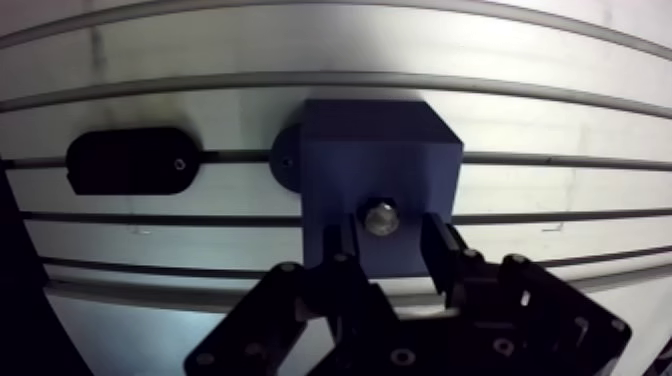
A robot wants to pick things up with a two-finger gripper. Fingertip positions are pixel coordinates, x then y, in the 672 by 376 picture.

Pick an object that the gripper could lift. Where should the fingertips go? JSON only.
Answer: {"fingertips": [[97, 106], [142, 211]]}

